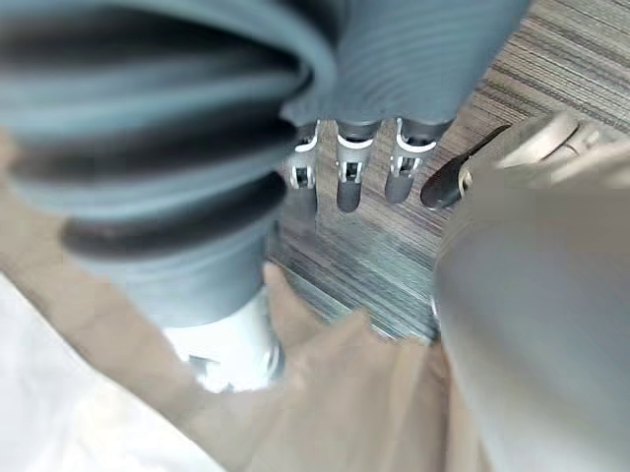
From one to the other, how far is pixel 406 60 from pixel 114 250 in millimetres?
75

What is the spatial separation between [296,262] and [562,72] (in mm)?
605

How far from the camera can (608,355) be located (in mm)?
94

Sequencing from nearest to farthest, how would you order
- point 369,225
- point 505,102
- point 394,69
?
point 394,69, point 505,102, point 369,225

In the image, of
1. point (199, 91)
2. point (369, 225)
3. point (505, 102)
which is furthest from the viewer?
point (369, 225)

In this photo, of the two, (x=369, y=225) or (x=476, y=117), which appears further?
(x=369, y=225)

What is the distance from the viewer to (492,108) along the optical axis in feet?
1.620

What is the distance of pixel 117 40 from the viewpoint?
0.128 ft

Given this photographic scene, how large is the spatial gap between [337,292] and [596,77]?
59.9 centimetres

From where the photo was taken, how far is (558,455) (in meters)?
0.099

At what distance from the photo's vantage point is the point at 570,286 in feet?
0.370

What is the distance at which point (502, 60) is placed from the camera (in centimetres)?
47.2

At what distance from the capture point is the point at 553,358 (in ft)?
0.353

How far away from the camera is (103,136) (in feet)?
0.149

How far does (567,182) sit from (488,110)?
0.424 m

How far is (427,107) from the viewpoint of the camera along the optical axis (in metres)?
0.090

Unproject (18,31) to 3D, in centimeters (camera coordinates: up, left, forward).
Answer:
(2.8, 3.8, 3.7)

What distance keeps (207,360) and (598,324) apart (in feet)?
0.426

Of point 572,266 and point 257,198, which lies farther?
point 572,266

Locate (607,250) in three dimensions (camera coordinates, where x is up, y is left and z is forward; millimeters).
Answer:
(-1, -112, 109)

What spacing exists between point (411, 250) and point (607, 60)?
420 mm

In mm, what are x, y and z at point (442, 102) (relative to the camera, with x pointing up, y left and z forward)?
(43, -40, 88)

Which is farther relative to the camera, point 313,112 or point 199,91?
point 313,112
